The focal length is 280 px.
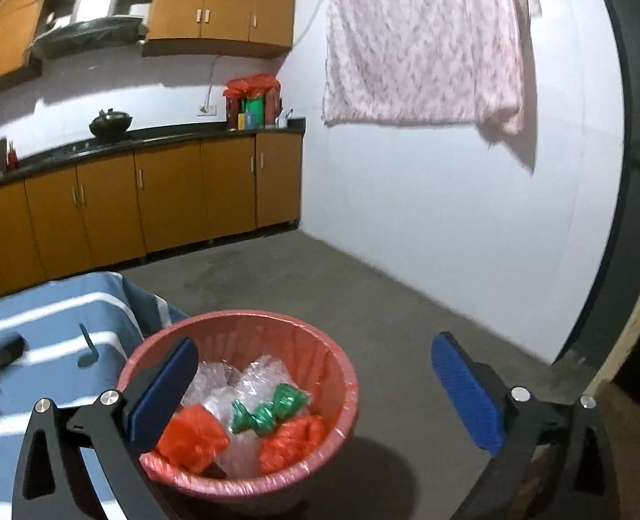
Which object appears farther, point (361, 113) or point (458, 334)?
point (361, 113)

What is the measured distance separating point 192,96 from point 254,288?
160.5 centimetres

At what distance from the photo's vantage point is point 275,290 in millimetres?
1398

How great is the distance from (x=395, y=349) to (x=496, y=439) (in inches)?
40.87

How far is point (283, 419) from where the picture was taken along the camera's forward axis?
0.303 meters

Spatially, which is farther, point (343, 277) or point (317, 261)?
point (317, 261)

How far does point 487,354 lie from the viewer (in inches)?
37.71

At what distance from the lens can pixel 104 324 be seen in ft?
1.082

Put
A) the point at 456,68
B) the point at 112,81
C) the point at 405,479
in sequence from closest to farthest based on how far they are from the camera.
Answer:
the point at 405,479
the point at 456,68
the point at 112,81

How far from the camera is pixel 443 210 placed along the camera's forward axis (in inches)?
46.58

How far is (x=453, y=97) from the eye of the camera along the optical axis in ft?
3.110

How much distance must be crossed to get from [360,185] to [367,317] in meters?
0.772

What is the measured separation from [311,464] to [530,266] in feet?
3.670

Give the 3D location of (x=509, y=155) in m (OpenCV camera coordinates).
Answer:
(0.743, -0.402, 0.857)

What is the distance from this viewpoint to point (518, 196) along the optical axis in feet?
2.878

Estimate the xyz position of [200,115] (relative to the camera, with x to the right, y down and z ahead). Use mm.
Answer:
(-940, -1133, 1855)

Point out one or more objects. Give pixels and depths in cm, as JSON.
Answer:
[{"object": "red bin", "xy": [298, 329], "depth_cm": 38.5}, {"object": "pink cloth", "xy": [421, 42], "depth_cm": 94.3}, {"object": "green bag", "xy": [266, 409], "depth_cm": 30.0}]

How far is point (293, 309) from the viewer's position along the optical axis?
1.252 meters
